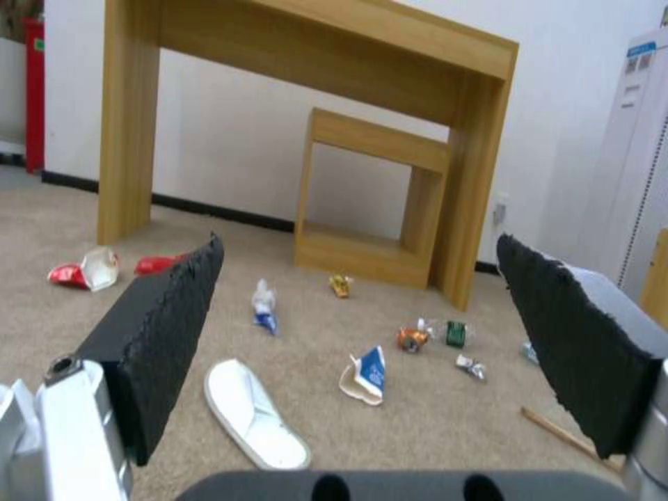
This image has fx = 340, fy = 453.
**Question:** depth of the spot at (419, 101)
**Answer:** Looks like 1.52 m.

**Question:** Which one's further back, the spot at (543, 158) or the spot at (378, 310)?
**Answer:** My answer is the spot at (543, 158).

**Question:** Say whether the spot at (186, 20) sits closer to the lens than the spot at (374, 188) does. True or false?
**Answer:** True.

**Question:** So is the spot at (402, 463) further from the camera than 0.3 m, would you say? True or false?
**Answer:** True.

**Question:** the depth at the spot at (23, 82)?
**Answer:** About 1.70 m.

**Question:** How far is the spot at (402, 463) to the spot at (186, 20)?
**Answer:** Somewhere around 1.42 m.

